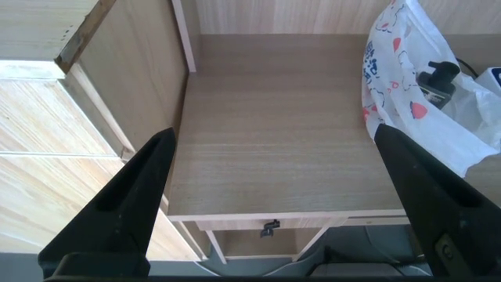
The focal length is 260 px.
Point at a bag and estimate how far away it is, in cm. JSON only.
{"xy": [414, 93], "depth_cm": 38.8}
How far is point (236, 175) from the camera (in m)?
0.43
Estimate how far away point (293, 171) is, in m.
0.43
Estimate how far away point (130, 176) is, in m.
0.09
